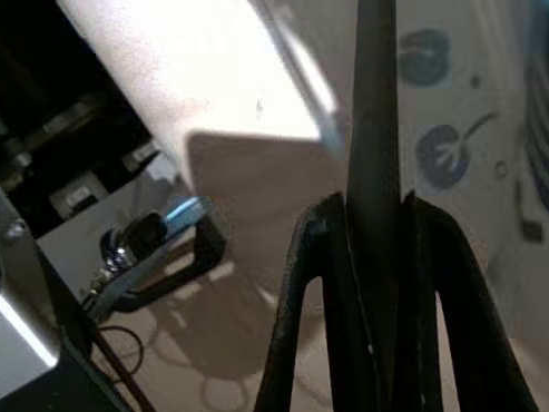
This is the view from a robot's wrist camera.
If I'm looking through this camera, how far away is the spot at pixel (263, 28)? I need it in inches. 7.8
Say how far the spot at pixel (244, 393) is from the spot at pixel (520, 107). I need it in inches. 39.3
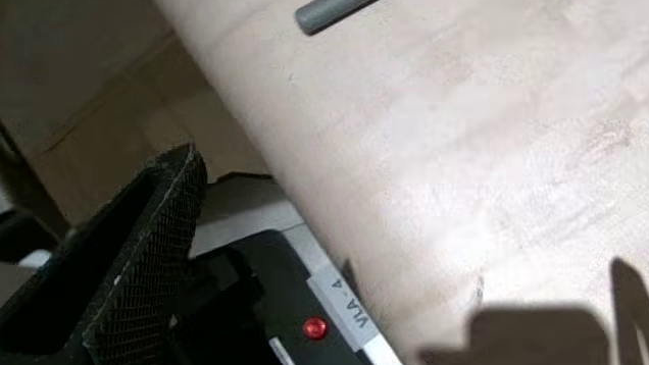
If I'm looking through this camera, how far away is the spot at pixel (46, 149)? I need it in inches. 47.3
Say how far the spot at pixel (98, 341) is from the spot at pixel (350, 177). I need it in inches. 7.4
